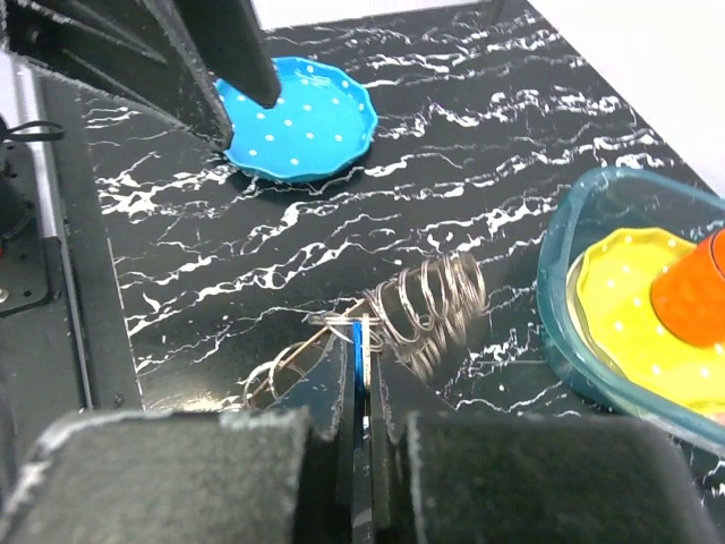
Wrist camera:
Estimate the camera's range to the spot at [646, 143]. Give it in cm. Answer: The depth is 59.8 cm.
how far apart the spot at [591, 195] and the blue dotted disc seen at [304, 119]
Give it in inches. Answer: It comes to 12.8 in.
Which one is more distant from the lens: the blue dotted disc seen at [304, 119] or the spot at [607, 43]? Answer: The spot at [607, 43], by depth.
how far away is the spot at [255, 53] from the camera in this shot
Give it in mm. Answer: About 196 mm.
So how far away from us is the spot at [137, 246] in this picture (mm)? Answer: Estimated at 424 mm.
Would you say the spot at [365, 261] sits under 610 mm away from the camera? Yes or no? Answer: Yes
